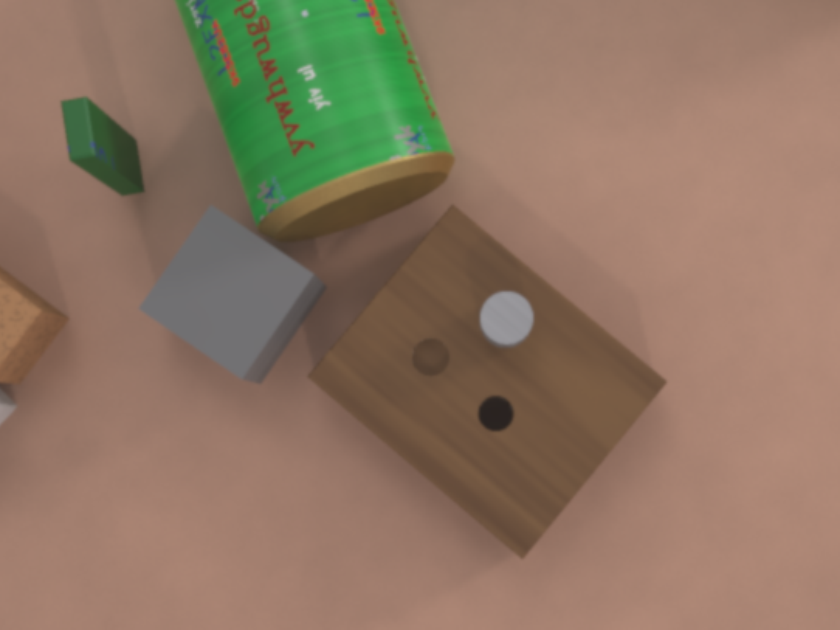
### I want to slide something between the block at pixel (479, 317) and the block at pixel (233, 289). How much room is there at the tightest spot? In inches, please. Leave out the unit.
0.6

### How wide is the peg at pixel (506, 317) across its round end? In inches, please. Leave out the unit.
0.6

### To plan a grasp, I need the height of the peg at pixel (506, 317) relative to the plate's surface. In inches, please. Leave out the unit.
0.7

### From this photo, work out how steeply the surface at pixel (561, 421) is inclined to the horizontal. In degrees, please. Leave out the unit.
0

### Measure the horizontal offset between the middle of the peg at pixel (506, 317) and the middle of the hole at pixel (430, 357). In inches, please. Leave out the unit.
1.0

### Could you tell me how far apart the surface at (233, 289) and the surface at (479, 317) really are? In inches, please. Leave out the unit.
3.0

